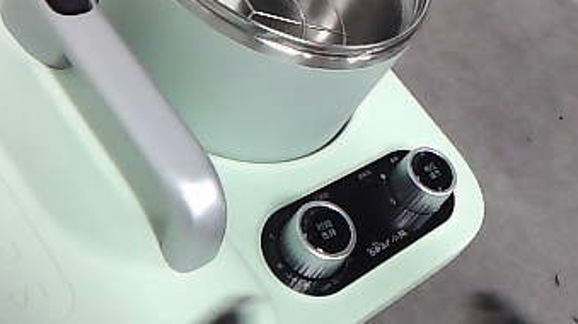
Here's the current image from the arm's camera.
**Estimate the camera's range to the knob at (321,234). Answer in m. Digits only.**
0.369

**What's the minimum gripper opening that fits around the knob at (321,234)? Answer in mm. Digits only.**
37

